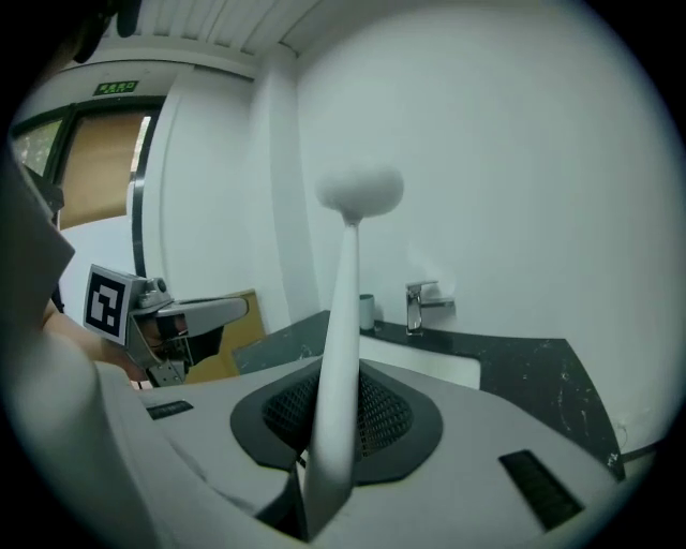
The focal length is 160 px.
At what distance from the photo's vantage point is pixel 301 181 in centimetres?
83.4

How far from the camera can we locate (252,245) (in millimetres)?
945

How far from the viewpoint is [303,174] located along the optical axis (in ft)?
2.730

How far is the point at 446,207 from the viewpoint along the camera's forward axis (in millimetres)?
452

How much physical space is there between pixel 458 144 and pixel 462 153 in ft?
0.123

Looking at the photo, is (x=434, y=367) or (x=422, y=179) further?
(x=422, y=179)

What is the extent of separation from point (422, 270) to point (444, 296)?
118 millimetres

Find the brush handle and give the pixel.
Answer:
[338,366]

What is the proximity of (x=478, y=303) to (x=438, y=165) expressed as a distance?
0.473 meters

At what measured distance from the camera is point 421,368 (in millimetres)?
408

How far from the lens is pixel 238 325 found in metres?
0.916

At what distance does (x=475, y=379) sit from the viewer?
0.979 feet

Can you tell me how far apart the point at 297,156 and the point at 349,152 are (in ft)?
1.239

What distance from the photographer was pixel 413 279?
22.52 inches

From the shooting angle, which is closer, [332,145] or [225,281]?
[332,145]

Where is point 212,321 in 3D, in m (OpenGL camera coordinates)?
(-0.147, -0.053, -0.149)

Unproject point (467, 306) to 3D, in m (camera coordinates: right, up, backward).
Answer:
(0.415, -0.107, -0.461)

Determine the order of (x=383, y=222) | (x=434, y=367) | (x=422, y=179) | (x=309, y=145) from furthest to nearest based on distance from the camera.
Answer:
(x=309, y=145)
(x=383, y=222)
(x=422, y=179)
(x=434, y=367)
